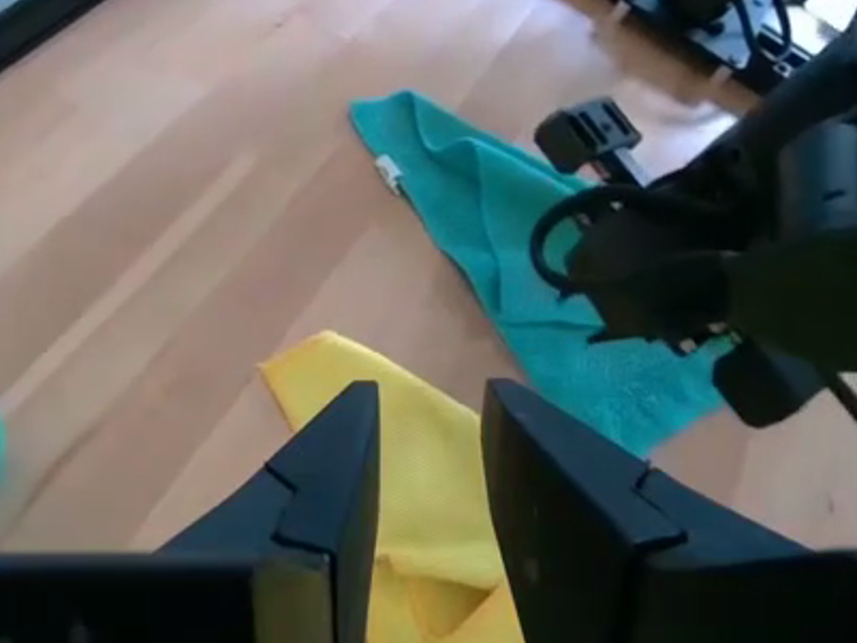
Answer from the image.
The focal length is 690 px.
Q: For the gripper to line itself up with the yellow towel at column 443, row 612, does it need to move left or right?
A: Right.
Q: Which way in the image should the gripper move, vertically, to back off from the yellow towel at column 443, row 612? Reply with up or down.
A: Up.
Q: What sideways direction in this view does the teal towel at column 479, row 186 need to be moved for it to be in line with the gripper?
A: Left.
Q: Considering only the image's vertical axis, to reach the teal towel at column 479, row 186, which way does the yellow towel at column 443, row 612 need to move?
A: Up.
